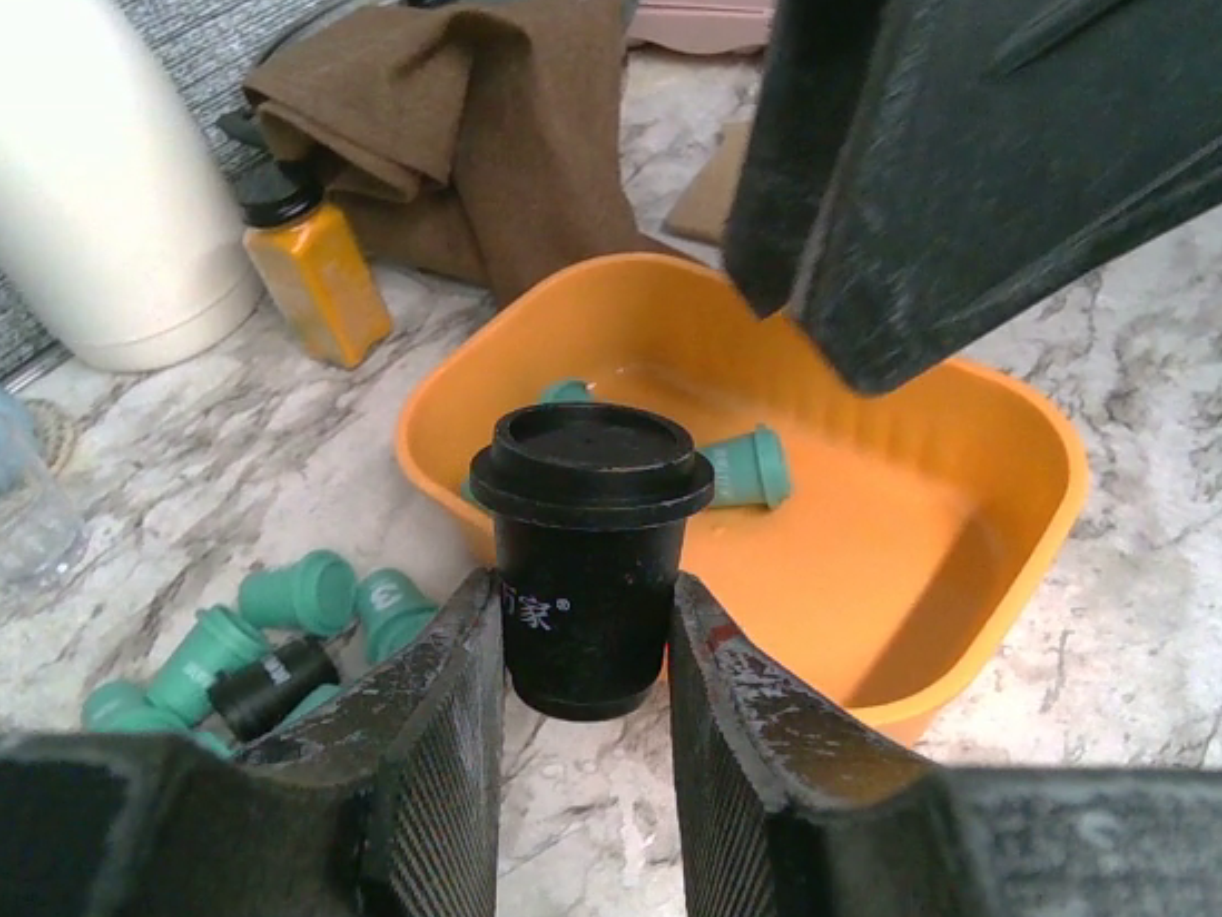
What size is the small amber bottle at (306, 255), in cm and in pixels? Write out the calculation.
Real size ≈ 11.1 cm
Edges: (261, 164), (359, 362)
Apparent size = sqrt((359 - 261)^2 + (362 - 164)^2) = 221 px
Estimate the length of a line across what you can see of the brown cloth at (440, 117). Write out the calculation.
Real size ≈ 14.2 cm
Edges: (429, 12), (458, 277)
Apparent size = sqrt((458 - 429)^2 + (277 - 12)^2) = 267 px
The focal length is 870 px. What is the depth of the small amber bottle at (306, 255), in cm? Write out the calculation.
Depth = focal length * real size / apparent size = 870 * 11.1 / 221 = 43.7 cm
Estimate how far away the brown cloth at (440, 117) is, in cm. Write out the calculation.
Depth = focal length * real size / apparent size = 870 * 14.2 / 267 = 46.3 cm
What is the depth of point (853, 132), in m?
0.093
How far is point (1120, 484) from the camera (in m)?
0.360
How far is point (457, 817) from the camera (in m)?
0.082
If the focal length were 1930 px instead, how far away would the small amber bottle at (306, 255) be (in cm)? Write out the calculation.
Depth = focal length * real size / apparent size = 1930 * 11.1 / 221 = 96.9 cm
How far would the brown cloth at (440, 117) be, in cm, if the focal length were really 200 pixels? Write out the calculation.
Depth = focal length * real size / apparent size = 200 * 14.2 / 267 = 10.6 cm
